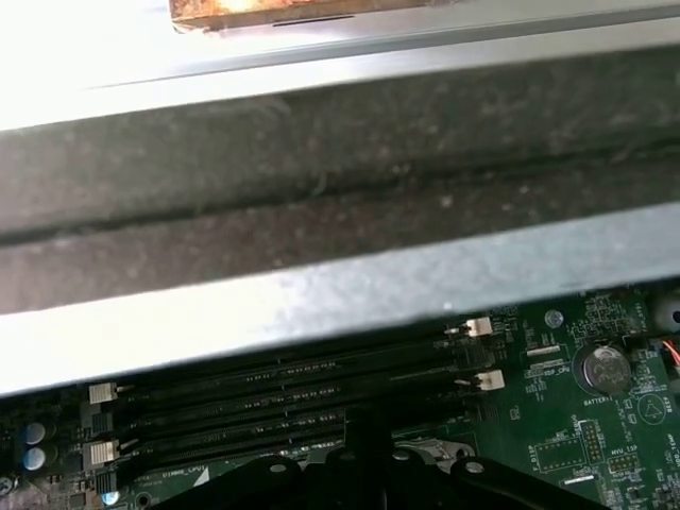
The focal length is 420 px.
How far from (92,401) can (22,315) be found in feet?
0.478

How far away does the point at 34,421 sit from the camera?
161mm

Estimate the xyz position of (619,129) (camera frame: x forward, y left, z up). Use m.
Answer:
(0.032, -0.021, 0.010)

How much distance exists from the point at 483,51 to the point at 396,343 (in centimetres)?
16.7

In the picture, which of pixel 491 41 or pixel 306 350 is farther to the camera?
pixel 491 41

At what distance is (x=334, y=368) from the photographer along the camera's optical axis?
172 mm

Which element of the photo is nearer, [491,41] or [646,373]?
[646,373]

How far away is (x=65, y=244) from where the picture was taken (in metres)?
0.029

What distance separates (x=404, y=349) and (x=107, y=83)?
198mm

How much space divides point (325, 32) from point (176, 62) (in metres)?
0.080

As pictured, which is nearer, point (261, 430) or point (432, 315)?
point (432, 315)

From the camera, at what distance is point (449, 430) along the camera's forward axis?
171 mm

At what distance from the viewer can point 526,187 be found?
0.032 meters

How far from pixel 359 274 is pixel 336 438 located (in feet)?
0.502

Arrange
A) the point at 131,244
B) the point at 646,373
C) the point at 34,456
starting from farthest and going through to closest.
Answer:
1. the point at 646,373
2. the point at 34,456
3. the point at 131,244

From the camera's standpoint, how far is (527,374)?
0.582 feet

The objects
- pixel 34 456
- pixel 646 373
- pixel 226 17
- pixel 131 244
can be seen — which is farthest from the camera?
pixel 226 17

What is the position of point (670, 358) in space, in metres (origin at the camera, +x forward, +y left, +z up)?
(0.181, -0.144, -0.043)

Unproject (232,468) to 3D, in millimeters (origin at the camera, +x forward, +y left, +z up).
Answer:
(164, 42, -81)

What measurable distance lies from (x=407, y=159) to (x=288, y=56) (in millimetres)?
219

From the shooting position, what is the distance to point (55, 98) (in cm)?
21.1

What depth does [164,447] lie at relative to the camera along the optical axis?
16.3cm

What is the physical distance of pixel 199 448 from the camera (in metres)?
0.164
